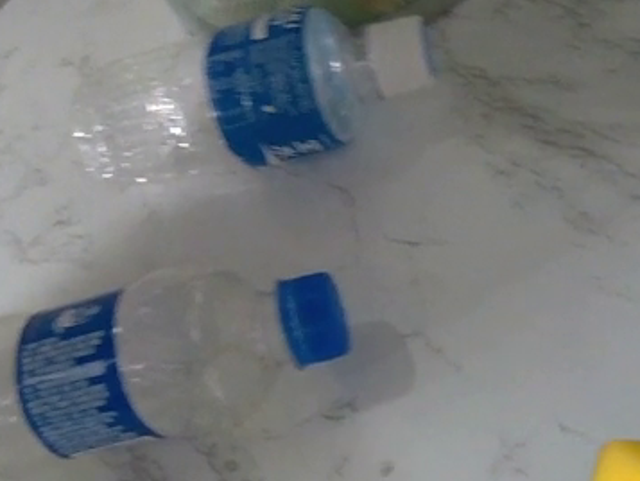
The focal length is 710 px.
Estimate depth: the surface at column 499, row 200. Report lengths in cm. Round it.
28
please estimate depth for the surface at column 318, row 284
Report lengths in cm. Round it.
24
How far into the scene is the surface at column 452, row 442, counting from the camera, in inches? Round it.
9
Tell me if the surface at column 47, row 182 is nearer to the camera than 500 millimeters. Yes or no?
yes
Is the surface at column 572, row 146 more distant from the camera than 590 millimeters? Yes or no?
no
